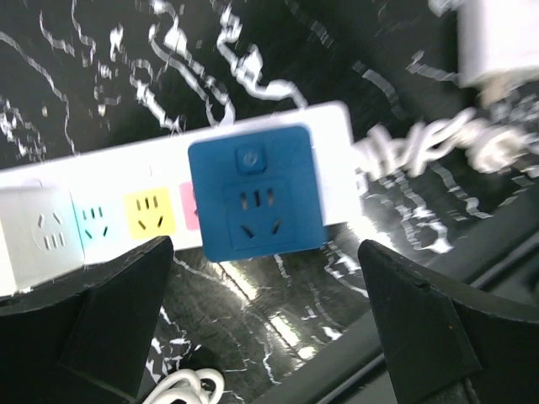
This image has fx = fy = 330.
1. With the picture turned half a revolution, where would the gripper lie relative to the plug at (40, 244), left or right?
left
2. Scanning the photo from top to bottom, which of the white power strip at (114, 180) or the plug at (40, 244) would you reach last?
the plug
3. If this photo were rotated 180 degrees, which would then sit nearer the bottom edge, the plug at (40, 244) or the white power strip at (114, 180)?
the white power strip
